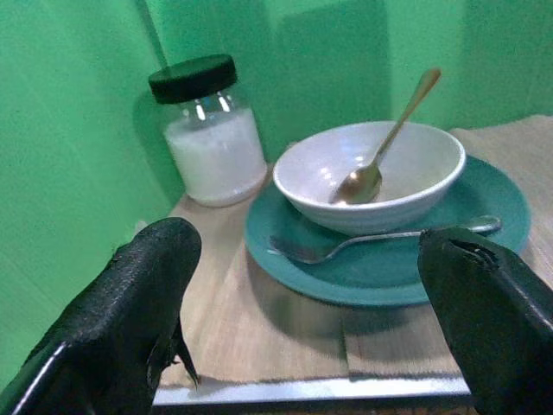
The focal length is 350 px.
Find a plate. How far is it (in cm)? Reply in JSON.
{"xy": [371, 272], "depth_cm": 25.3}
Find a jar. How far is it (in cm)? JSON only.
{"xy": [210, 130], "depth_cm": 35.6}
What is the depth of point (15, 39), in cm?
26.2
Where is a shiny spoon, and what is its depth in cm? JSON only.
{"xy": [486, 224], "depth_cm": 25.2}
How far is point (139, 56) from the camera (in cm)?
38.5
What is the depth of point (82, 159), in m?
0.304
